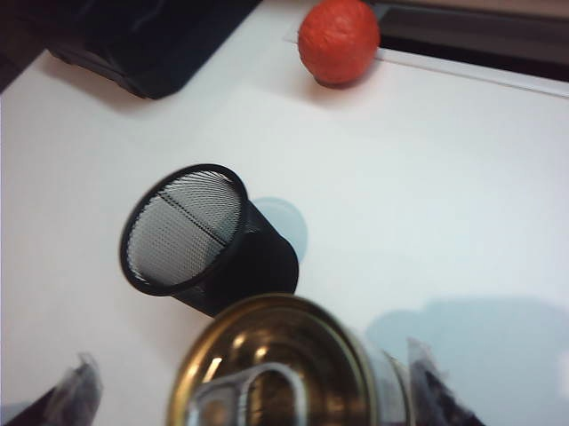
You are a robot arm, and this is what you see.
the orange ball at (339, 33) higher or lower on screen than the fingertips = higher
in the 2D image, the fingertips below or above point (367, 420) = above
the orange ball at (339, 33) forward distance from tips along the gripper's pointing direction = 0.31 meters
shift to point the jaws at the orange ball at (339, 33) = right: 0.04 meters and up: 0.03 meters
